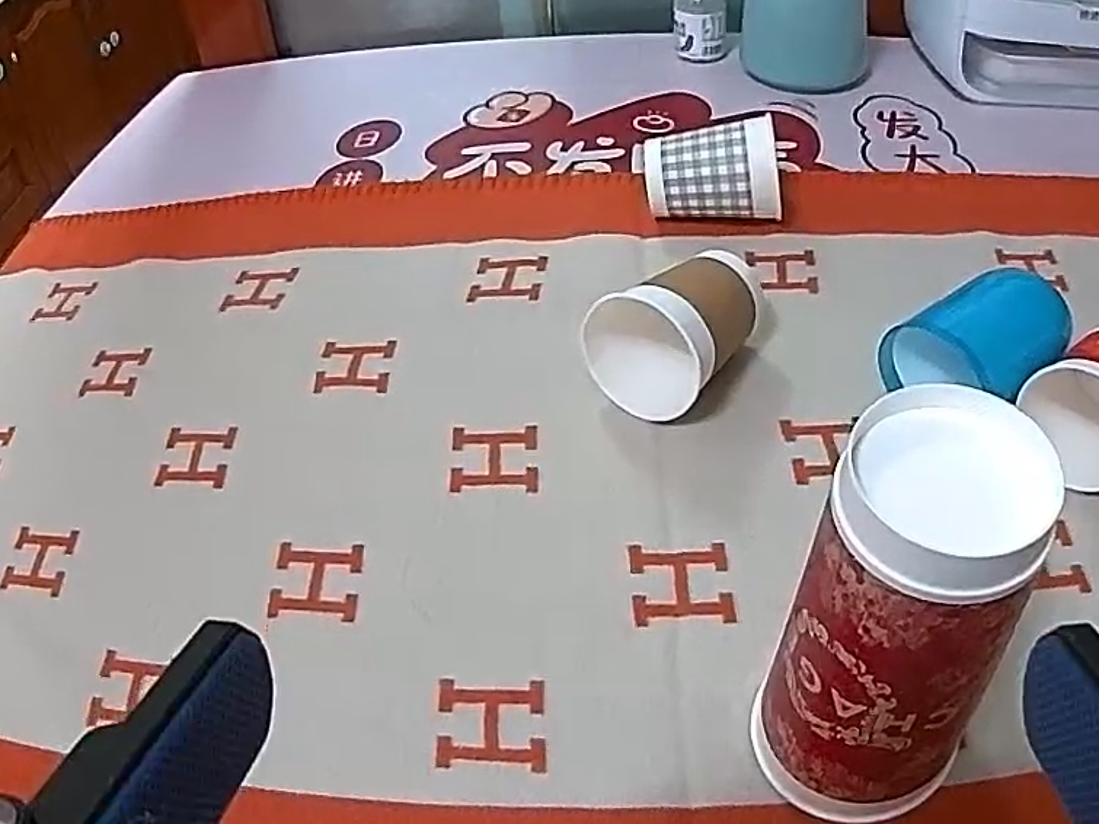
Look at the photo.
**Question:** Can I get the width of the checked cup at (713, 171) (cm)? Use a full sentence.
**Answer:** The estimated width of the checked cup at (713, 171) is 7 centimeters.

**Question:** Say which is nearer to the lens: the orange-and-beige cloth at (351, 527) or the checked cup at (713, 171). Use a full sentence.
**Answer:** Between the orange-and-beige cloth at (351, 527) and the checked cup at (713, 171), the one more in the foreground is the orange-and-beige cloth.

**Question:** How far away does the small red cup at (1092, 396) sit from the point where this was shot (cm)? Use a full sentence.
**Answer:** The small red cup at (1092, 396) sits 42 centimeters from the camera.

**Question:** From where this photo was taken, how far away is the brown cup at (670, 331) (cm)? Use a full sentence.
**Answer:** From the viewpoint of this photo, the brown cup at (670, 331) is 46 centimeters away.

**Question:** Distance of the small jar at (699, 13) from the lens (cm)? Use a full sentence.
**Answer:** The z-distance from the camera to the small jar at (699, 13) is 79 centimeters.

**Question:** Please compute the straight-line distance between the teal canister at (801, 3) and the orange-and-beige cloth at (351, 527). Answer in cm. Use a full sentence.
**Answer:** The actual distance between the teal canister at (801, 3) and the orange-and-beige cloth at (351, 527) is close to 56 centimeters.

